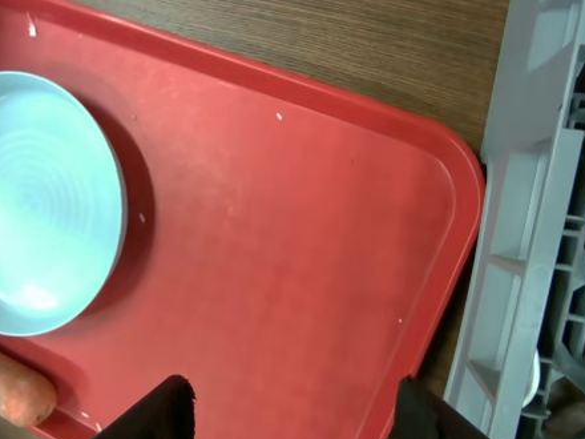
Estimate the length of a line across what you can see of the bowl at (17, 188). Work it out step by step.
True size: about 18.6 cm
Opposite edges: (16, 72), (16, 335)
Size in the image = 335 - 72 = 263 px
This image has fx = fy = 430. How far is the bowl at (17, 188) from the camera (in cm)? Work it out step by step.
Distance = focal length * true size / size in the image = 430 * 18.6 / 263 = 30.4 cm
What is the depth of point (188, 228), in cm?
29.5
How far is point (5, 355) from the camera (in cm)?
32.9
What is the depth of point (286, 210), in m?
0.279
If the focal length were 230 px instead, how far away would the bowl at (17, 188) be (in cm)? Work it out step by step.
Distance = focal length * true size / size in the image = 230 * 18.6 / 263 = 16.3 cm
